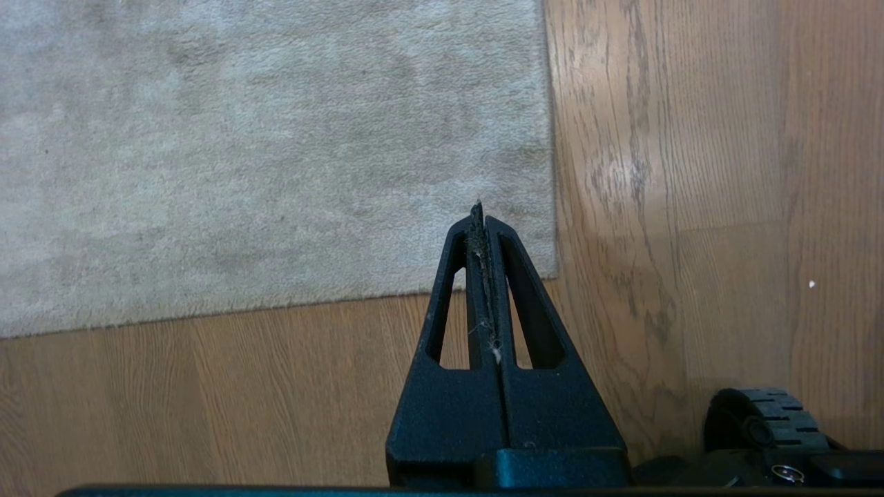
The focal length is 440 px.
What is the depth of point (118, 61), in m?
0.550
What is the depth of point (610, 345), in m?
0.569
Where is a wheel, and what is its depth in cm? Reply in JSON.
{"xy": [760, 418], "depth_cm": 46.7}
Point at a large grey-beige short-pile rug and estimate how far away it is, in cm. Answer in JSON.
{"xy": [256, 143], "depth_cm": 55.3}
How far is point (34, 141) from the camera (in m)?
0.568
